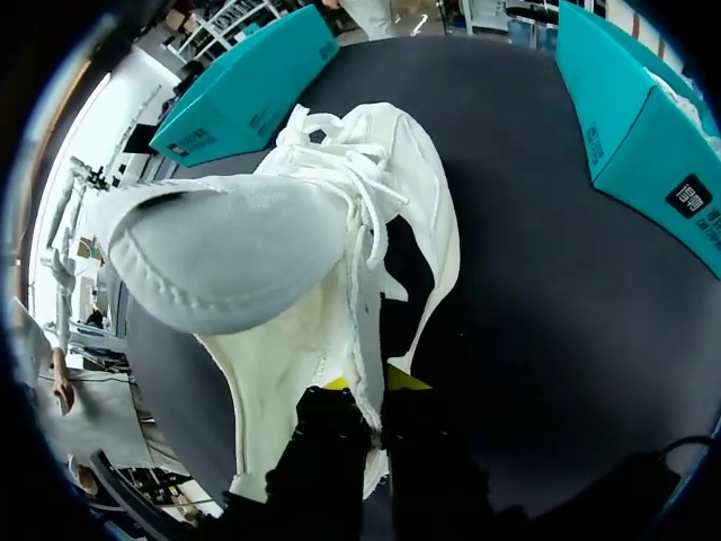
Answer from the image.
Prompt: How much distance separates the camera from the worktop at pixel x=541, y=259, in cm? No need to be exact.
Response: The camera is 16 centimeters from the worktop at pixel x=541, y=259.

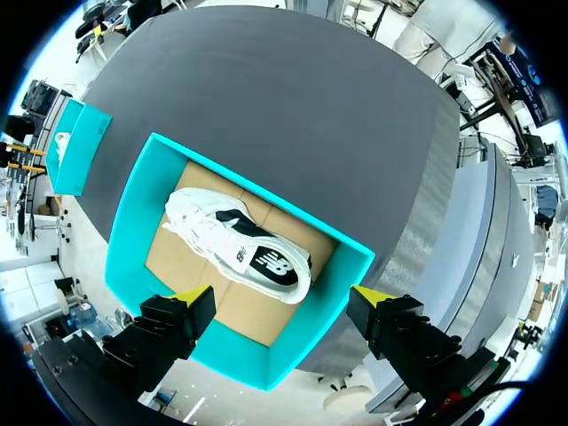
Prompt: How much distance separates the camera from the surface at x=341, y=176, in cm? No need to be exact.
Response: The camera is 36 centimeters from the surface at x=341, y=176.

